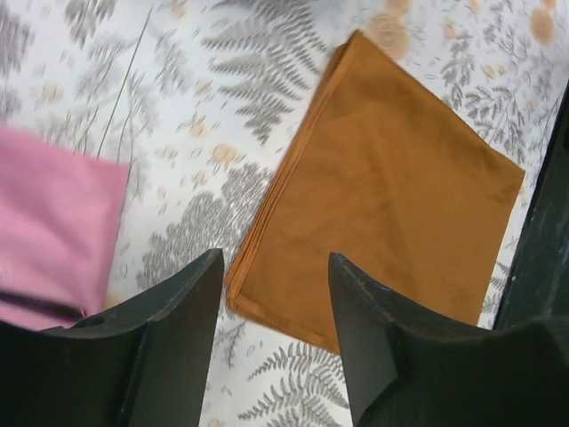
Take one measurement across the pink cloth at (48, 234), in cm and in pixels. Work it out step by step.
Actual span ≈ 9.8 cm
Edges: (36, 299), (64, 150)
Span in pixels = √((64 − 36)² + (299 − 150)²) = 152 px
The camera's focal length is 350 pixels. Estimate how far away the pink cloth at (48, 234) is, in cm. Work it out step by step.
Depth = focal length × actual span ÷ span in pixels = 350 × 9.8 ÷ 152 = 22.6 cm
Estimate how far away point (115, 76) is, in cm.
24.2
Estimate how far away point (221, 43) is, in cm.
26.8
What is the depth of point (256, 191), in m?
0.274
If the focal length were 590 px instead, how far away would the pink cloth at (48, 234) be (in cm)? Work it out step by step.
Depth = focal length × actual span ÷ span in pixels = 590 × 9.8 ÷ 152 = 38.0 cm
